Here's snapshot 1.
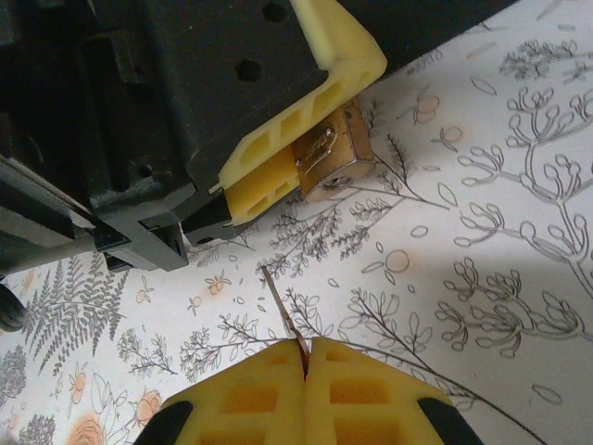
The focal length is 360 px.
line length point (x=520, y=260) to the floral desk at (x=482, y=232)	1.5 cm
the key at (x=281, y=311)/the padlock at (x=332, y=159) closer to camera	the padlock
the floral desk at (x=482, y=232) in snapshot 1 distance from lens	12.3 cm
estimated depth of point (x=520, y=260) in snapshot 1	11.4 cm
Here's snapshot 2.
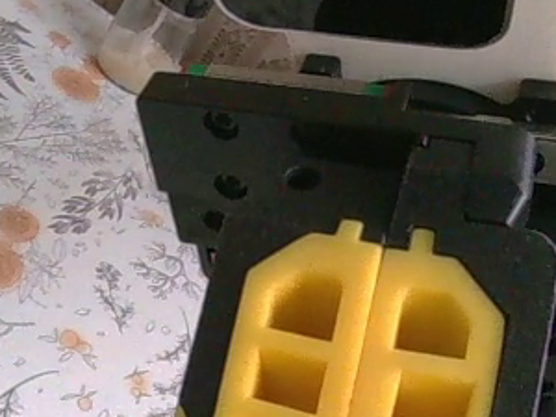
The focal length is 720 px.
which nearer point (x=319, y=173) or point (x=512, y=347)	point (x=512, y=347)
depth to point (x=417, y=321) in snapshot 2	11.1 cm
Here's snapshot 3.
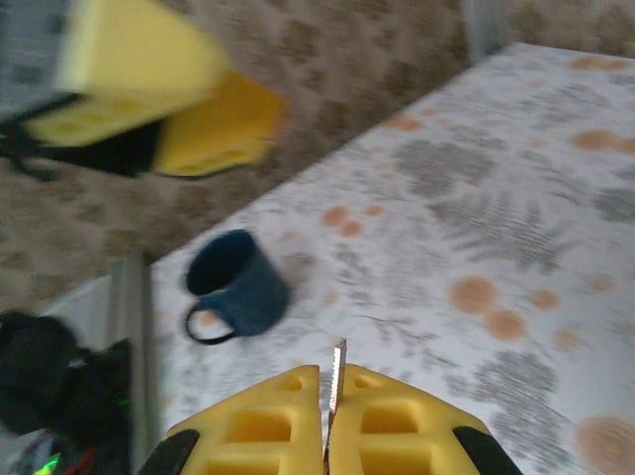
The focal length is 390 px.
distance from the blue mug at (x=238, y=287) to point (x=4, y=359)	20.1 cm
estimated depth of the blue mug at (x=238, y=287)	36.5 cm
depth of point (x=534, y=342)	30.0 cm
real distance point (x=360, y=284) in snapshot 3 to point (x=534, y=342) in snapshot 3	17.2 cm
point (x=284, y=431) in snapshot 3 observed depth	7.3 cm
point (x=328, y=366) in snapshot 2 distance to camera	10.4 cm
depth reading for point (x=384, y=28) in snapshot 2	10.7 cm
